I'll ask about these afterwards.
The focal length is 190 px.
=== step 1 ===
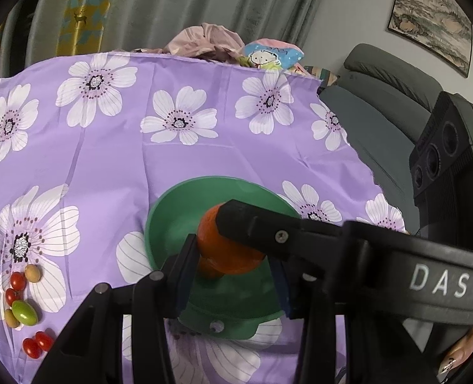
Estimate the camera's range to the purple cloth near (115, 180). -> about 11.2 inches
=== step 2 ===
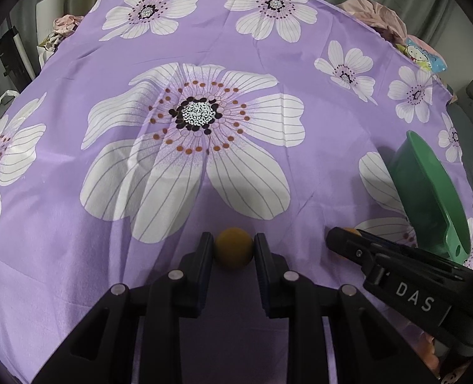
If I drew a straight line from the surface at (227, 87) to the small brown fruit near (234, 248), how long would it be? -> about 6.7 inches
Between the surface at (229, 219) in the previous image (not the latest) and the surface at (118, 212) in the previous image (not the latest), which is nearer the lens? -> the surface at (229, 219) in the previous image (not the latest)
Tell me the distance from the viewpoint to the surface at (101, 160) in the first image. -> about 12.8 inches
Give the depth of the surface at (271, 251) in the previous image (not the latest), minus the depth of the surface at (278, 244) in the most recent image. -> -2.6 inches
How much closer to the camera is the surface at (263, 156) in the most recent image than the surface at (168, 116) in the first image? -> 13.5 inches
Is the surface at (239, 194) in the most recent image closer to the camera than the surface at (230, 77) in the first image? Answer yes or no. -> yes
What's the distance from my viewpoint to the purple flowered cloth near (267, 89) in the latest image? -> about 8.0 inches
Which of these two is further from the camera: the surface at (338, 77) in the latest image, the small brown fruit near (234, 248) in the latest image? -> the surface at (338, 77) in the latest image
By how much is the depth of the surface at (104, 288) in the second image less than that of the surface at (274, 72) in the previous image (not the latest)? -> 17.7 inches
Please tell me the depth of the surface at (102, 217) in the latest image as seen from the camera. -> about 3.8 inches
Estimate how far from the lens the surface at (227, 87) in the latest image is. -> about 7.5 inches
